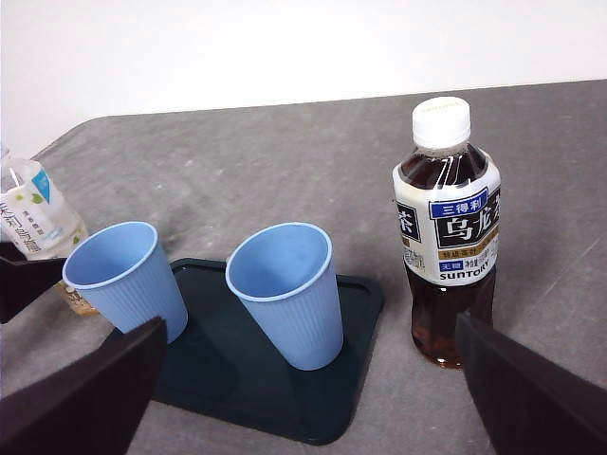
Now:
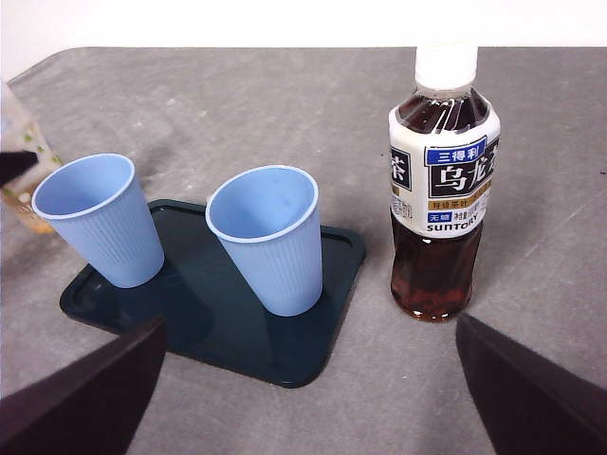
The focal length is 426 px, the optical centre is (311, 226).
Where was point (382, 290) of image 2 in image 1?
[404, 337]
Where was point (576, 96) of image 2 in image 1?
[579, 129]
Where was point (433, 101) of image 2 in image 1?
[433, 159]
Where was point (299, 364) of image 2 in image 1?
[325, 420]
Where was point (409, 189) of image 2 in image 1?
[418, 240]
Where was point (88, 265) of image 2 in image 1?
[116, 330]
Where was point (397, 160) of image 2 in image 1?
[404, 214]
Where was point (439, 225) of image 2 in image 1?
[452, 273]
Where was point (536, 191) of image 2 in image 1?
[549, 228]
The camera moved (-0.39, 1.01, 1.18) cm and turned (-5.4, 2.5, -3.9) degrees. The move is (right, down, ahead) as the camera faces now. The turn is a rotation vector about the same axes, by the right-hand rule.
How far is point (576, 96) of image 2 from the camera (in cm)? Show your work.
Same point in image 1: (579, 129)
Lens distortion: small
Without the rotation = (579, 129) rotated by (5.4, -2.5, 3.9) degrees = (567, 107)
Shift in y = 107 - 96 = 11 px
Pixels from centre = 107 - 226 = -119 px
Depth = (focal length * move down - pixels from centre * move ahead) / shift = (426 * 1.01 - (-119) * 1.18) / 11 = (430.26 - (-140.42)) / 11 = 570.68 / 11 = 51.9 cm
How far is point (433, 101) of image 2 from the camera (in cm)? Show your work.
Same point in image 1: (433, 159)
Lens distortion: small
Without the rotation = (433, 159) rotated by (5.4, -2.5, 3.9) degrees = (421, 126)
Shift in y = 126 - 101 = 25 px
Pixels from centre = 126 - 226 = -100 px
Depth = (focal length * move down - pixels from centre * move ahead) / shift = (426 * 1.01 - (-100) * 1.18) / 25 = (430.26 - (-118)) / 25 = 548.26 / 25 = 21.9 cm
